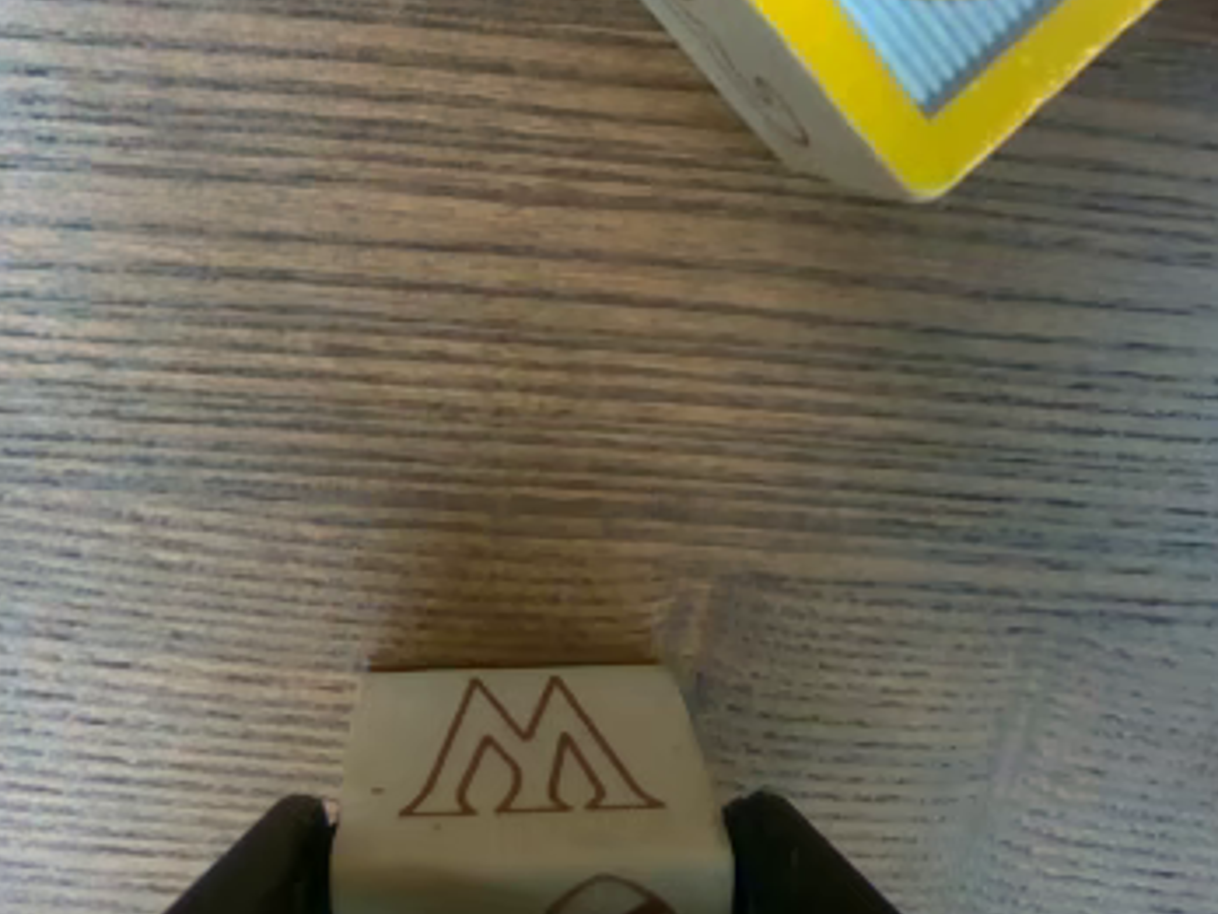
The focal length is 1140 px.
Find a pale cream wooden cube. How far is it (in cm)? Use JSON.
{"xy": [533, 856], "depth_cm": 8.3}
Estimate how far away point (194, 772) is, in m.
0.12
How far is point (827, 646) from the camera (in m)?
0.12
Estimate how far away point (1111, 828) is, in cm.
12.3
